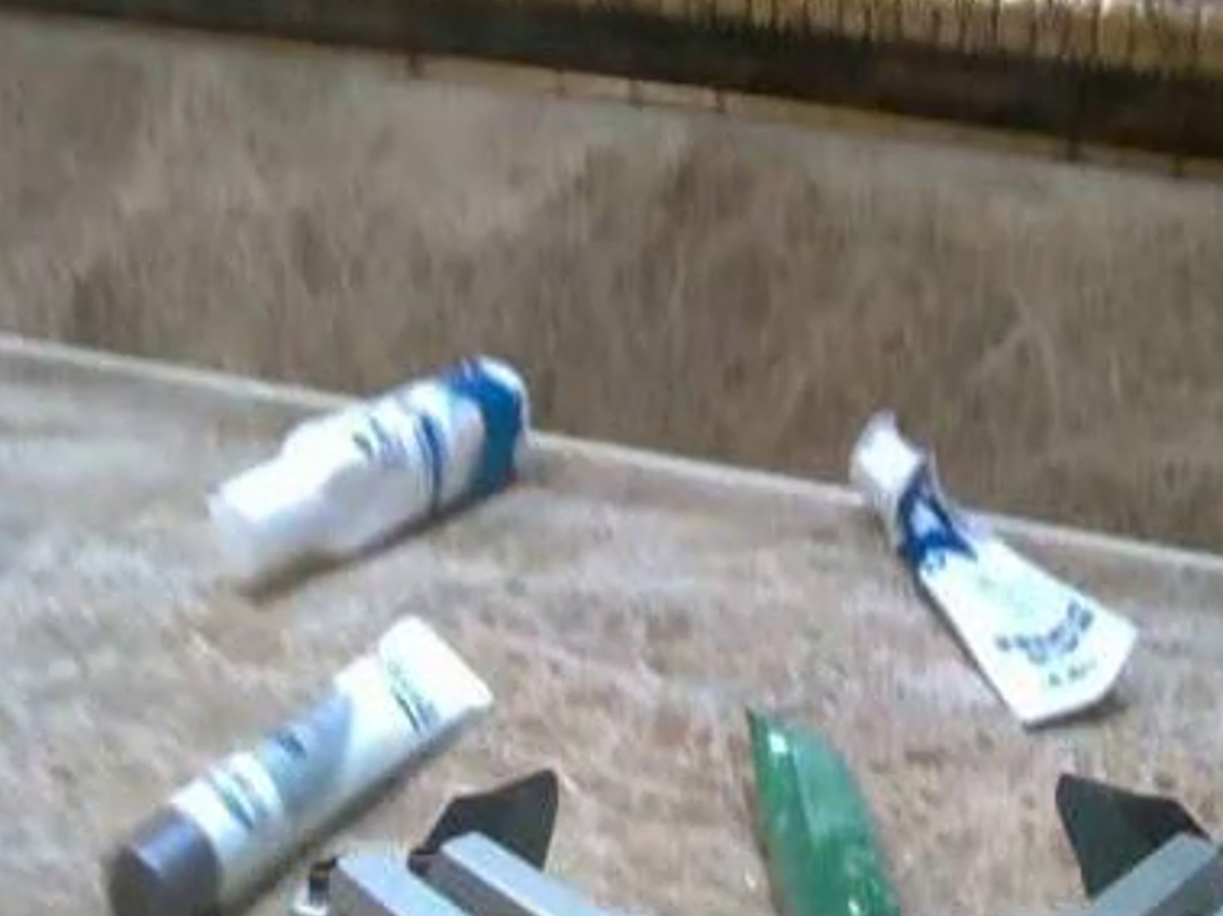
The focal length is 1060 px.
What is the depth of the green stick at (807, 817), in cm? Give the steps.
True span ~ 2.9 cm
Edges: (755, 830), (865, 804)
Span in the image = sqrt((865 - 755)**2 + (830 - 804)**2) = 113 px
Distance from the camera = focal length * true span / span in the image = 1060 * 2.9 / 113 = 27.2 cm
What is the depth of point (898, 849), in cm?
29.2
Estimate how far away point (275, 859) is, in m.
0.26
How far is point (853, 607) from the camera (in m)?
0.40
